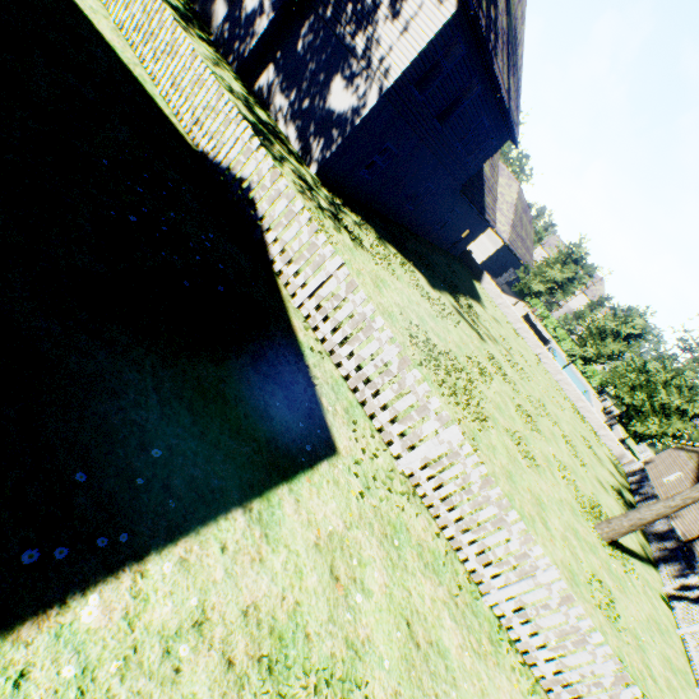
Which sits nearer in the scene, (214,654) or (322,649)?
(214,654)

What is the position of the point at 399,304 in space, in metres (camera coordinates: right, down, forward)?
(1.62, -1.43, 13.00)

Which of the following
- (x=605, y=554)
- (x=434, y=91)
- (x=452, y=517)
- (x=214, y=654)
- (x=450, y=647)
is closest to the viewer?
(x=214, y=654)

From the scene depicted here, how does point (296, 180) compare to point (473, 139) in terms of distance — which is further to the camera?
point (473, 139)

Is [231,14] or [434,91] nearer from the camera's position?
[434,91]

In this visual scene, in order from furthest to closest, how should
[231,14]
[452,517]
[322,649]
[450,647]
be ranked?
1. [231,14]
2. [452,517]
3. [450,647]
4. [322,649]

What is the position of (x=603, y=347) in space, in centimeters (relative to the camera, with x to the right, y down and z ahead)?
(1959, -11, 3060)

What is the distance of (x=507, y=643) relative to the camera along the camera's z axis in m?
6.11

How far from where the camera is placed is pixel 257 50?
51.0ft

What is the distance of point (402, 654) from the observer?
4.59 meters

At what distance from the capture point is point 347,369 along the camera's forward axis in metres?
7.33

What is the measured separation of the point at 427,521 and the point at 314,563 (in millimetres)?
2723

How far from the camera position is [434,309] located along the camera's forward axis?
1602cm

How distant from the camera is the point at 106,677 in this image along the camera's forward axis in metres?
2.76

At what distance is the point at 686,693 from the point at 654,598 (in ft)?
12.4

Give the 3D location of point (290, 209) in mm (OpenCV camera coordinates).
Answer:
(-1103, -2614, 7758)

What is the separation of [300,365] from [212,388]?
1915 millimetres

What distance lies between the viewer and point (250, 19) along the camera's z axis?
15324 millimetres

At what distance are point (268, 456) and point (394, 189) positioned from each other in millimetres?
16726

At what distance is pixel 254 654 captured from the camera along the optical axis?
138 inches

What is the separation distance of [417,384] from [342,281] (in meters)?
3.80

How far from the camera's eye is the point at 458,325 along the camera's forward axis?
1741 centimetres

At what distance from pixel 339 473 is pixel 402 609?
1832mm
